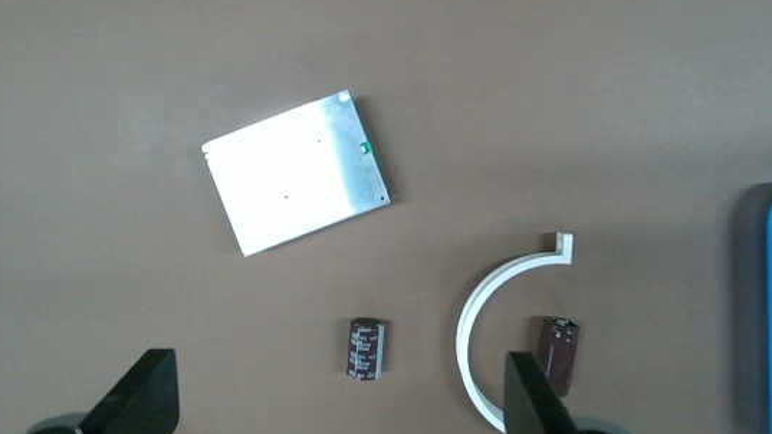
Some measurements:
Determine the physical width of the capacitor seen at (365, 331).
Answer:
Approx. 2.9 cm
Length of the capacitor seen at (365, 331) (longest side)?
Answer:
Approx. 5.1 cm
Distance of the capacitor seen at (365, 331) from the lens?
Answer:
Approx. 47.1 cm
